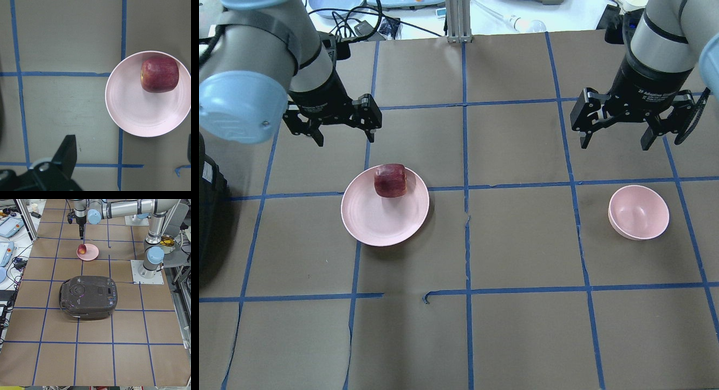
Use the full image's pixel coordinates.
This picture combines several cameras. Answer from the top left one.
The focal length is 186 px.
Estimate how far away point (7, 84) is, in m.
0.43
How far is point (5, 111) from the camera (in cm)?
44.8
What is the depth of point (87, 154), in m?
0.48
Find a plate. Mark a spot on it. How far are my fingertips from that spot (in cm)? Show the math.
Where the fingertips would meet: pixel (131, 140), depth ≈ 15.9 cm
Plate: pixel (139, 115), depth ≈ 44.3 cm
Forward = object depth - fingertip depth = 44.3 - 15.9 = 28.4 cm
Right of the fingertips ≈ 3.8 cm
Down from the fingertips ≈ 1.2 cm
Total distance = √(forward² + right² + down²) = √(28.4² + 3.8² + 1.2²) = 28.7 cm
